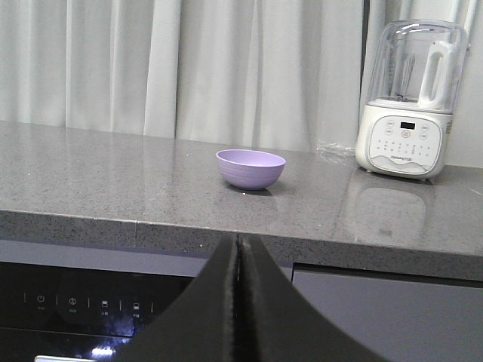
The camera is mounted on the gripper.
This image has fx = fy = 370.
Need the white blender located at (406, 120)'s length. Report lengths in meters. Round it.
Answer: 0.36 meters, roughly.
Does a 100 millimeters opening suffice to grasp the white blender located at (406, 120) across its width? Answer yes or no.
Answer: no
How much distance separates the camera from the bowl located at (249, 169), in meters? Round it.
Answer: 0.66 meters or so.
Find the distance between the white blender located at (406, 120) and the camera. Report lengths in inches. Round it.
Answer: Around 34 inches.
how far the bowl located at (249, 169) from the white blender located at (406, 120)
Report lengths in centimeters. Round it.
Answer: About 43 centimeters.
